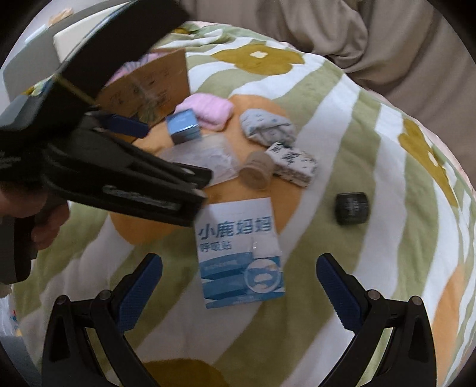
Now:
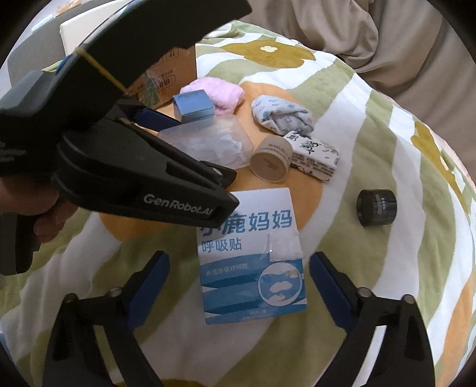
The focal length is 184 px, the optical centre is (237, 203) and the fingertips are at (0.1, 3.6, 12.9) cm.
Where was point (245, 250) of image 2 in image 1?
[234, 250]
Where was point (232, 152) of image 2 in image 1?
[223, 167]
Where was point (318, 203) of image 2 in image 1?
[296, 208]
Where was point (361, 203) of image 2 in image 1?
[337, 205]
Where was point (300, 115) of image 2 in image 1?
[283, 128]
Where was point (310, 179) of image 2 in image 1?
[290, 186]
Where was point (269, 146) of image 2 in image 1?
[252, 161]
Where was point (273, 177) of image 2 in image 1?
[258, 186]
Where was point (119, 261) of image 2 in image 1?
[133, 262]
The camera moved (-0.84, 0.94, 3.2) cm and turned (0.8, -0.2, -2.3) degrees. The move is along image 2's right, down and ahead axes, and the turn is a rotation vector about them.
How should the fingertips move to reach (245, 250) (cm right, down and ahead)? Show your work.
Match in image 1: (234, 250)
Lens distortion: too large to triangulate
Depth by eye ≈ 10.3 cm
Right of the camera = (x - centre x) · depth / focal length = (245 - 237) · 10.3 / 184 = 0.4 cm
Down from the camera = (y - centre y) · depth / focal length = (250 - 203) · 10.3 / 184 = 2.6 cm
Offset = (right, down, depth) - fingertips = (0.4, 2.6, 10.3) - (0.1, 3.6, 12.9) = (0.3, -1.0, -2.6) cm
Would the fingertips close on that exact spot? maybe
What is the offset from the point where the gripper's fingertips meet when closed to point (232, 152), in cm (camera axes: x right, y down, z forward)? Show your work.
Match in image 1: (223, 167)
Lens distortion: too large to triangulate
Depth by eye ≈ 15.4 cm
Right of the camera = (x - centre x) · depth / focal length = (232 - 237) · 15.4 / 184 = -0.4 cm
Down from the camera = (y - centre y) · depth / focal length = (152 - 203) · 15.4 / 184 = -4.3 cm
Offset = (right, down, depth) - fingertips = (-0.4, -4.3, 15.4) - (0.1, 3.6, 12.9) = (-0.5, -7.9, 2.5) cm
Would the fingertips close on that exact spot? no
